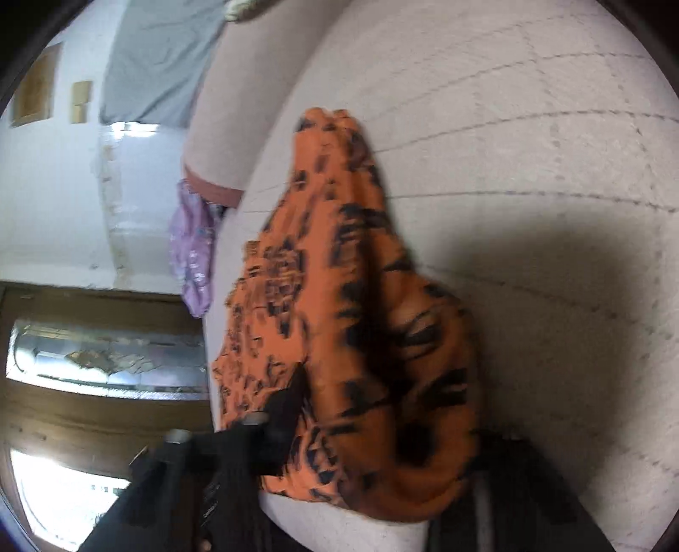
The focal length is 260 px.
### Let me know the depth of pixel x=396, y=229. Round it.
about 13cm

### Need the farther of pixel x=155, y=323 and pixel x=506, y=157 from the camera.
pixel x=155, y=323

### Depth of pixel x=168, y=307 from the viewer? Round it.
about 121cm

